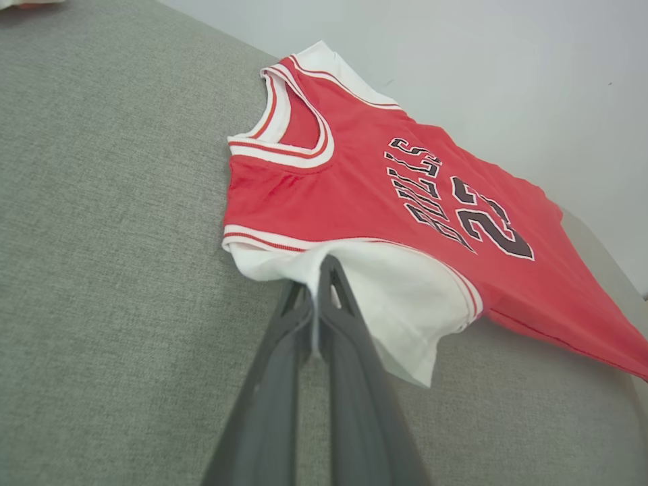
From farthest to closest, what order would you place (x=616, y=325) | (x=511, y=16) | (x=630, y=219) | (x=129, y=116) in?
(x=630, y=219), (x=511, y=16), (x=616, y=325), (x=129, y=116)

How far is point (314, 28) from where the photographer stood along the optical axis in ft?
1.844

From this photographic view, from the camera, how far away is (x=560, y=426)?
23.9 cm

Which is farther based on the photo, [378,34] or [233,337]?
[378,34]

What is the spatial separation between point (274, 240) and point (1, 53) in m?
0.215

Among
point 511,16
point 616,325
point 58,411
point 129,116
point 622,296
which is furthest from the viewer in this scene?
point 511,16

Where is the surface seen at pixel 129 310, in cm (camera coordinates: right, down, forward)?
(-9.2, 3.2, 14.8)

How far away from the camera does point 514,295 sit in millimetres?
253

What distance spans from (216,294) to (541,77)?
74.2 cm

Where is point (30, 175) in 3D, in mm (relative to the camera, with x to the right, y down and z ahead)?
(-153, -36, 159)

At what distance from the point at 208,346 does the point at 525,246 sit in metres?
0.340

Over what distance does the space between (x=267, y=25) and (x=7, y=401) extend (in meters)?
0.617

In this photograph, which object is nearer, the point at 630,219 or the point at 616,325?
the point at 616,325

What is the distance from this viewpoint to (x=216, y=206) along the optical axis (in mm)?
203

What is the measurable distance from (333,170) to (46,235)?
0.656 ft

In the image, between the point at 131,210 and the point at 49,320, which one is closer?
the point at 49,320

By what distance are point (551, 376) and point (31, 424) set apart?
1.111 feet

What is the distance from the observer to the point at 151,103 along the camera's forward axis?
0.749 ft

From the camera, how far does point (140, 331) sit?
5.72 inches

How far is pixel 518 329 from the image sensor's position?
0.256 m

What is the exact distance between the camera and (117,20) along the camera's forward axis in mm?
284

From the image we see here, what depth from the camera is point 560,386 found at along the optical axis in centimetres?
26.2

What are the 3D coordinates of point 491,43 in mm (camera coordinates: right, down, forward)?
(296, -355, 588)
